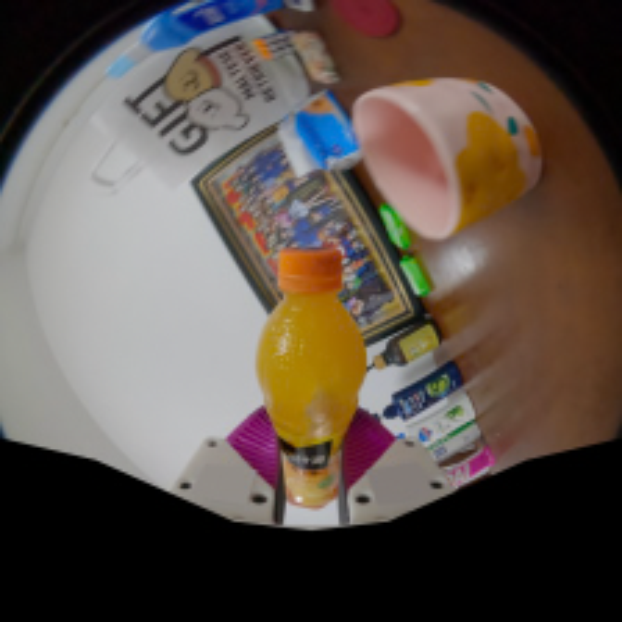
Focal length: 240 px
The estimated depth of the spot at x=490, y=359 from the camera is 30.0 cm.
Between the pink cup located at x=451, y=145 and the white round table located at x=126, y=306, the distance is 96.8 cm.
From the look of it, the pink cup located at x=451, y=145 is 6.6 cm from the camera.
Behind the spot at x=481, y=312, at a greater camera distance, sits the white round table located at x=126, y=306, by 41.6 cm.
Measured from the camera, the spot at x=159, y=154 is 32.1 cm away.
The distance from the camera to the spot at x=156, y=245 comes out to 62.7 cm.
In the depth comparison of the spot at x=459, y=309 and the spot at x=251, y=295, the closer one is the spot at x=459, y=309.
